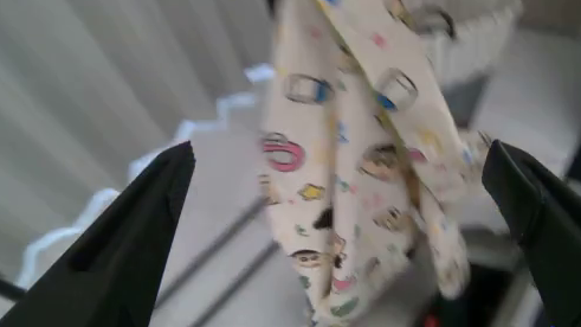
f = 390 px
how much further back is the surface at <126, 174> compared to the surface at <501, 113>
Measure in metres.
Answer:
around 0.19 m
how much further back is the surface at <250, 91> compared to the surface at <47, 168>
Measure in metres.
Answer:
around 0.40 m
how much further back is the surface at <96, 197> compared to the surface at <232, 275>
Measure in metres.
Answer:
around 0.31 m
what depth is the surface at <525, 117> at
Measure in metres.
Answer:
around 1.18 m
